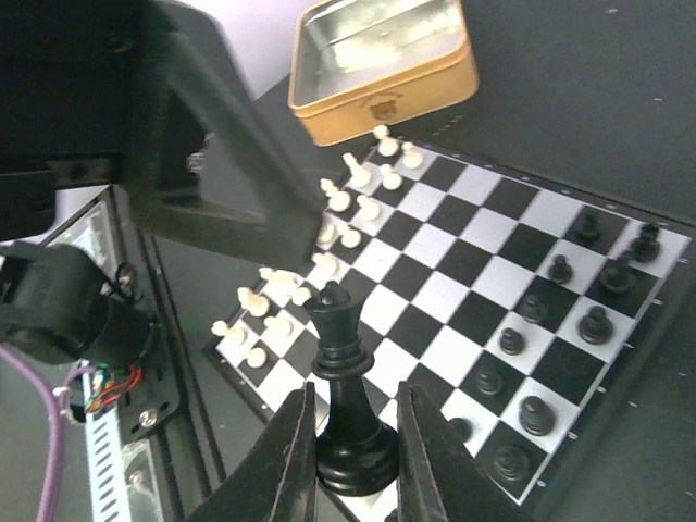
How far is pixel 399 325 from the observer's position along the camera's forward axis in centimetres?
31.3

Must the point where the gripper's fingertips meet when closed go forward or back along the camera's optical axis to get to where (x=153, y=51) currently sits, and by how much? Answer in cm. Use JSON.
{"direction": "forward", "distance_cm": 1.8}

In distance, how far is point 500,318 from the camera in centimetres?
28.5

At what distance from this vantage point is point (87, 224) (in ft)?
2.009

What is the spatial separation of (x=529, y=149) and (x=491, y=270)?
0.124 meters

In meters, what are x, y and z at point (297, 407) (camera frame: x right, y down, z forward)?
(-0.009, 0.027, 0.079)

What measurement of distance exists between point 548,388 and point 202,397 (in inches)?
11.16

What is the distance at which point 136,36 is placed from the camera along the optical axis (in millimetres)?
115

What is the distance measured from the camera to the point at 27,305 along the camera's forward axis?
317 millimetres

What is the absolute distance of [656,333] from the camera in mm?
243

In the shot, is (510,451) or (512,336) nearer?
(510,451)

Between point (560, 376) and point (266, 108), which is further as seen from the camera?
point (266, 108)

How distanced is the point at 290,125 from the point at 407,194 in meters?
0.218

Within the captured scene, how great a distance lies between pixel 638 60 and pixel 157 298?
50.8 cm

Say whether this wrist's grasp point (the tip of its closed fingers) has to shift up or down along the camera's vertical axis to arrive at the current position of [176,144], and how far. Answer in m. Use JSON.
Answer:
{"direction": "up", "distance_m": 0.068}

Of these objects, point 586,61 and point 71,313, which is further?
point 586,61

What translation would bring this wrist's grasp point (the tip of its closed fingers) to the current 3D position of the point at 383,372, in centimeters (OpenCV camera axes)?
(2.5, 4.5, 20.6)

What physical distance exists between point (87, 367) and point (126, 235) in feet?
0.581

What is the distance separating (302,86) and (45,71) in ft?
1.305

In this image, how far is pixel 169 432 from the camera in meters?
0.377

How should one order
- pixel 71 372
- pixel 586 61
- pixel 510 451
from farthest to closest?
pixel 71 372
pixel 586 61
pixel 510 451

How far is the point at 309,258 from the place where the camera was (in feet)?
0.326

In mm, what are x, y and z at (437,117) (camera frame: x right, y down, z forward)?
(92, -142, 417)

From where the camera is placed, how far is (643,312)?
0.251m

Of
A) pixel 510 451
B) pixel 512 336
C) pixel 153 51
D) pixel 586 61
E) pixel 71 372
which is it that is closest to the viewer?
pixel 153 51

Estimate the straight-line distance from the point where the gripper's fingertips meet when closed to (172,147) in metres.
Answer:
0.091

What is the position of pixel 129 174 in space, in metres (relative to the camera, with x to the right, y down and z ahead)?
(-0.068, -0.028, 0.134)
